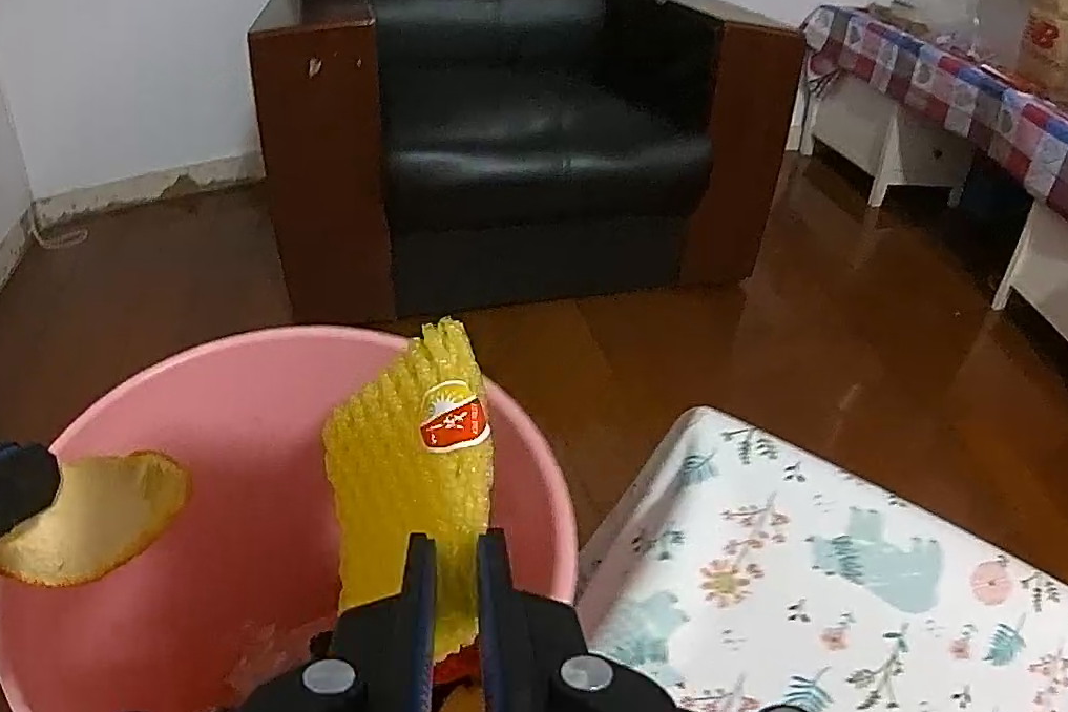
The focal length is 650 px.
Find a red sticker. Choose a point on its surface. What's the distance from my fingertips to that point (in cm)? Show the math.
Where the fingertips would meet: at (464, 568), depth: about 12.9 cm
Red sticker: at (456, 419), depth: about 14.6 cm
Forward = object depth - fingertip depth = 14.6 - 12.9 = 1.7 cm
Right of the fingertips: about -0.2 cm
Down from the fingertips: about -3.0 cm
Total distance = sqrt(forward^2 + right^2 + down^2) = sqrt(1.7^2 + (-0.2)^2 + (-3.0)^2) = 3.5 cm
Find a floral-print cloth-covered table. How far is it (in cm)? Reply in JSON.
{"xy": [829, 622], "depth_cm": 21.7}
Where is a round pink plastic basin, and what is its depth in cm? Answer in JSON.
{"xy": [116, 622], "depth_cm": 27.0}
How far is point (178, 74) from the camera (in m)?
1.398
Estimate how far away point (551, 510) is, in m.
0.220
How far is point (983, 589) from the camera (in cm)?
20.9
